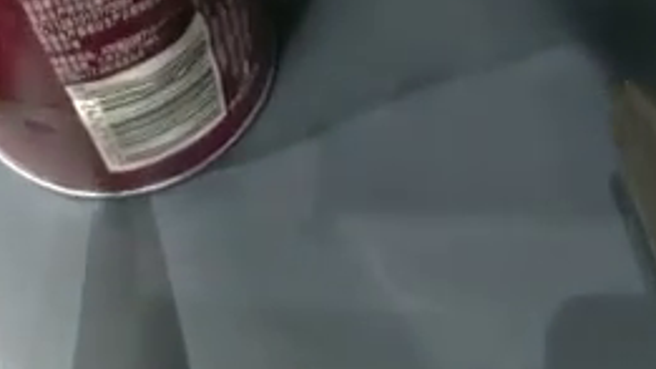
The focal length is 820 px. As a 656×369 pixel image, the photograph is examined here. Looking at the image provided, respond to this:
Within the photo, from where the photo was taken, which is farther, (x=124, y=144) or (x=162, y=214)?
(x=162, y=214)

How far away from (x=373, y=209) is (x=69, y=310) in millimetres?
67

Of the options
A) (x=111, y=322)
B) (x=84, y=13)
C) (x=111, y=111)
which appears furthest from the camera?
(x=111, y=322)

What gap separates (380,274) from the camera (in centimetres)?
17.3

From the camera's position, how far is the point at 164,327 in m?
0.167

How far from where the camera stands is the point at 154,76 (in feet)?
0.430

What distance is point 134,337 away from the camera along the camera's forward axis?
16.5 cm

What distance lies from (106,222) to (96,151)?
32 millimetres

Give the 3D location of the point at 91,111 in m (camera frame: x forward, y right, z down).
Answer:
(0.134, -0.040, -0.012)

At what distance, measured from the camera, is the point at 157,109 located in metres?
0.139

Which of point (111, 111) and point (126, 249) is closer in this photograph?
point (111, 111)

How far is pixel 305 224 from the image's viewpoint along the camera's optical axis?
0.580 feet

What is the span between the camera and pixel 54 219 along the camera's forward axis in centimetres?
17.5

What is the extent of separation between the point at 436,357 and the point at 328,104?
0.061m

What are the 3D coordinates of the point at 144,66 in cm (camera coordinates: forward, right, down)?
(12.8, -2.9, -1.9)

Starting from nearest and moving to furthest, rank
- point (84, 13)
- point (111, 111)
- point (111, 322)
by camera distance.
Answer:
point (84, 13)
point (111, 111)
point (111, 322)

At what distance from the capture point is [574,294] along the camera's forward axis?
174 mm

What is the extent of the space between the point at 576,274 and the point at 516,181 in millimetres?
23

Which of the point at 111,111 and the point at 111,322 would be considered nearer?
the point at 111,111

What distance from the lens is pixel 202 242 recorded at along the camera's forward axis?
17.4 cm

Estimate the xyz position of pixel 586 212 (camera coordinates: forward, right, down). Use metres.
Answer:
(0.181, 0.054, 0.006)

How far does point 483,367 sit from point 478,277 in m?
0.018

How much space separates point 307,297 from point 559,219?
56 mm
